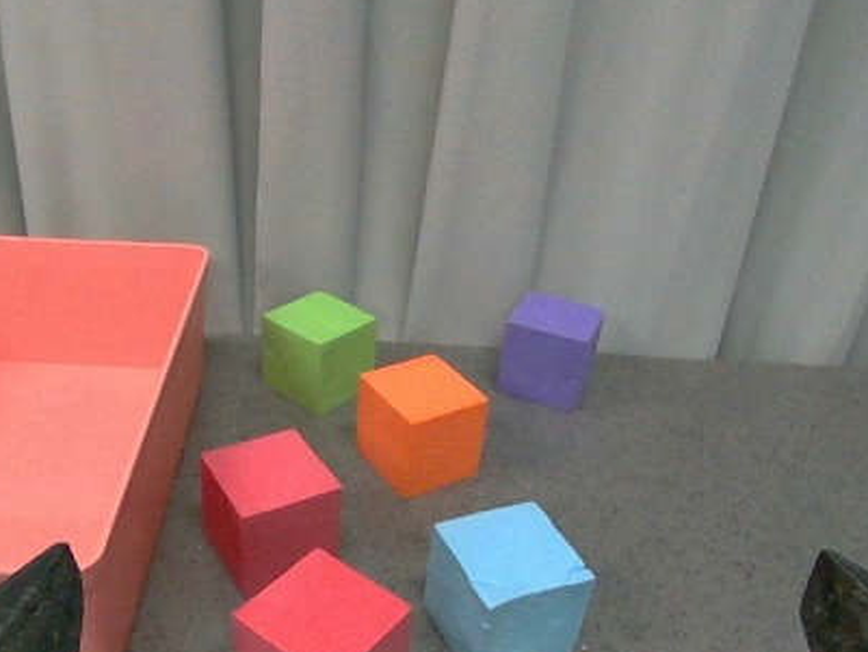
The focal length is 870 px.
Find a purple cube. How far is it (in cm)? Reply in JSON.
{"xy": [553, 332], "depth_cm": 62.8}
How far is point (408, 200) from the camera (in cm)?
67.5
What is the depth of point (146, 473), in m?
0.445
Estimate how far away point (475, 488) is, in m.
0.569
